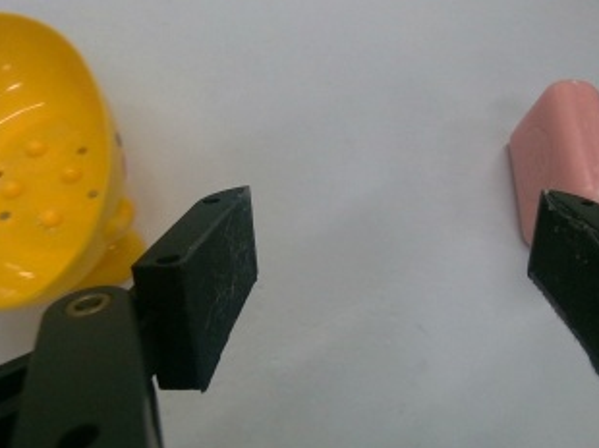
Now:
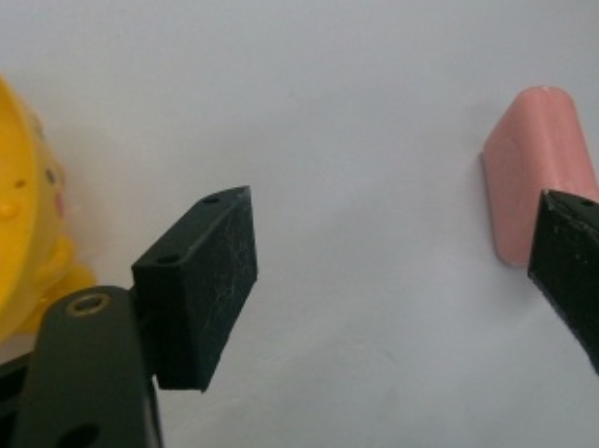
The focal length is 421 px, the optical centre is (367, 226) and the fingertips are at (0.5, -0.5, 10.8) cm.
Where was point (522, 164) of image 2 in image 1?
[551, 152]
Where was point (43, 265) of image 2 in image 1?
[112, 218]
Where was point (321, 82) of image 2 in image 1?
[355, 74]
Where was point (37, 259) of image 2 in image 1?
[109, 212]
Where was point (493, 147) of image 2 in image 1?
[521, 137]
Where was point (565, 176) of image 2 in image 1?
[593, 162]
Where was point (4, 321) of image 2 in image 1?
[79, 266]
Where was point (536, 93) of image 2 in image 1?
[565, 86]
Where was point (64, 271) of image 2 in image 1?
[126, 230]
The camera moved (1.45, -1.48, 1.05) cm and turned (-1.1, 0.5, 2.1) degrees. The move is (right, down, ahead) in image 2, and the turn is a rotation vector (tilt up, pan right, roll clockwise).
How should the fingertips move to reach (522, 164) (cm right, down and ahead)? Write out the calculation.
In image 1: (551, 152)
Lens distortion: small
Without the rotation = (551, 152) rotated by (1.1, -0.5, -2.1) degrees = (544, 137)
Parallax in y = 137 - 164 = -27 px
Pixels from centre = 137 - 226 = -89 px
Depth = (focal length * move down - pixels from centre * move ahead) / parallax = (421 * (-1.48) - (-89) * 1.05) / (-27) = (-623.08 - (-93.45)) / (-27) = -529.63 / (-27) = 19.6 cm
Right of the camera = (x - centre x) * depth / focal length = (522 - 367) * 19.6 / 421 = 7.2 cm
Down from the camera = (y - centre y) * depth / focal length = (164 - 226) * 19.6 / 421 = -2.9 cm
Offset = (right, down, depth) - fingertips = (7.2, -2.9, 19.6) - (0.5, -0.5, 10.8) = (6.7, -2.4, 8.8) cm
Is that point where the fingertips would close? no
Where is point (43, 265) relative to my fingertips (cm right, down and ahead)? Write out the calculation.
In image 1: (112, 218)
Lens distortion: small
Without the rotation = (112, 218) rotated by (1.1, -0.5, -2.1) degrees = (107, 219)
Parallax in x = 107 - 43 = 64 px
Pixels from centre = 107 - 367 = -260 px
Depth = (focal length * move right - pixels from centre * move ahead) / parallax = (421 * 1.45 - (-260) * 1.05) / 64 = (610.45 - (-273)) / 64 = 883.45 / 64 = 13.8 cm
Right of the camera: about -10.8 cm
Down from the camera: about 1.3 cm
Offset = (right, down, depth) - fingertips = (-10.8, 1.3, 13.8) - (0.5, -0.5, 10.8) = (-11.3, 1.8, 3.0) cm
Is that point where the fingertips would close? no
